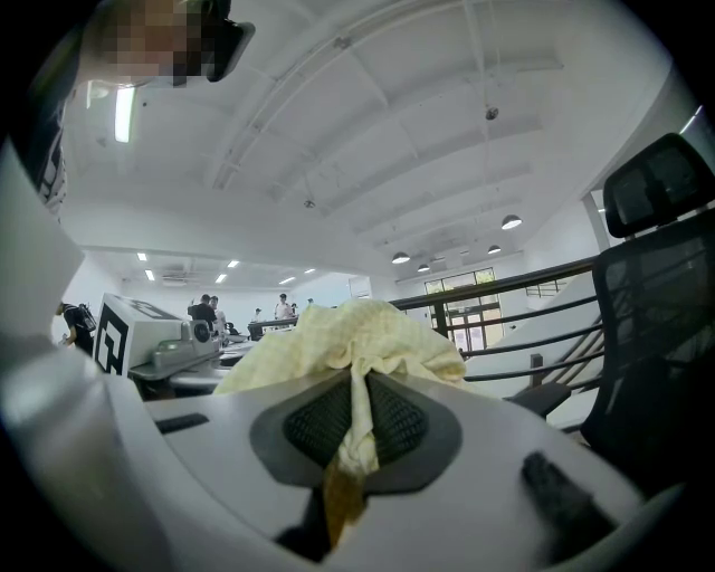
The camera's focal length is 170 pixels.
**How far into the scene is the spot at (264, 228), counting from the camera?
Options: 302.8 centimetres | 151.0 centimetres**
302.8 centimetres

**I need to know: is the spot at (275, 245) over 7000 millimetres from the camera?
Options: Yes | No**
No

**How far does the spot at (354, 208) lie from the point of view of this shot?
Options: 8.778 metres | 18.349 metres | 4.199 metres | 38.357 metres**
4.199 metres

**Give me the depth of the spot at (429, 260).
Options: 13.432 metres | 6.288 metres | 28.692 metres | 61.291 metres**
6.288 metres

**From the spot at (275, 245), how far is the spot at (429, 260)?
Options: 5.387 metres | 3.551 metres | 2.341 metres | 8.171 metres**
5.387 metres

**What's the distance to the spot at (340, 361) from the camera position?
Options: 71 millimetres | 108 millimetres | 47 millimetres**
108 millimetres

